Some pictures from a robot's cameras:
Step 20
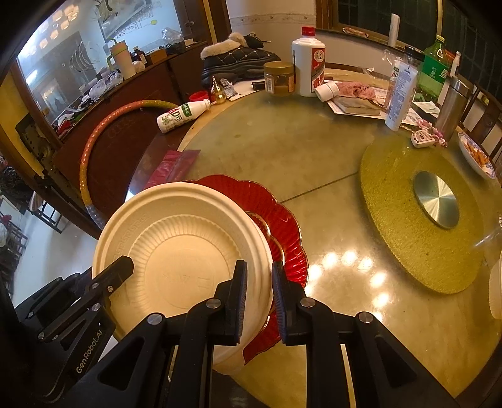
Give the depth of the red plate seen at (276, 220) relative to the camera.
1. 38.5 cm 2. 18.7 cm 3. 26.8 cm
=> 2
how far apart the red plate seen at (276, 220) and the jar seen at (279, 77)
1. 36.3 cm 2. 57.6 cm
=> 1
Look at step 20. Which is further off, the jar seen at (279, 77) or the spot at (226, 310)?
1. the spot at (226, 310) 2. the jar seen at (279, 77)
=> 2
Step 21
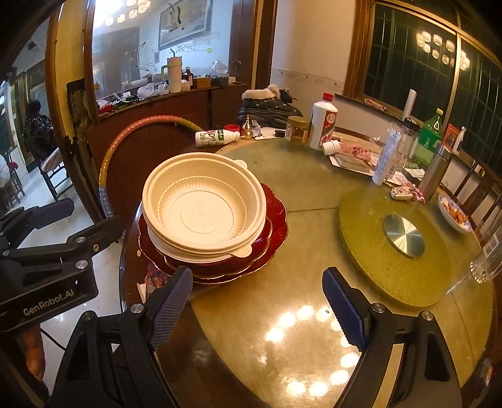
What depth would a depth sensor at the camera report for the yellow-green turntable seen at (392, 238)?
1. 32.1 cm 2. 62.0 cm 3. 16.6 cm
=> 1
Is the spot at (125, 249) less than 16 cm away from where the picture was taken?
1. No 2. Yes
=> 1
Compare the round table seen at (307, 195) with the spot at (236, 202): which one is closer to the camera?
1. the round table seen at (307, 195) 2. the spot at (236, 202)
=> 2
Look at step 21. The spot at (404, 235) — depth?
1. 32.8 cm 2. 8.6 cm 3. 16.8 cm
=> 1
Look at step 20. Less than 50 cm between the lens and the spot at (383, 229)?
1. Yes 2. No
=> 1
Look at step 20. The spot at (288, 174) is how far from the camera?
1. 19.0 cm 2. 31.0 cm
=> 2
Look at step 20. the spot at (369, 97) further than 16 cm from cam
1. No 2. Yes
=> 2
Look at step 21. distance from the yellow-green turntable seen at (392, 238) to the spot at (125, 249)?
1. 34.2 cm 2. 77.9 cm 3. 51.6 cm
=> 3
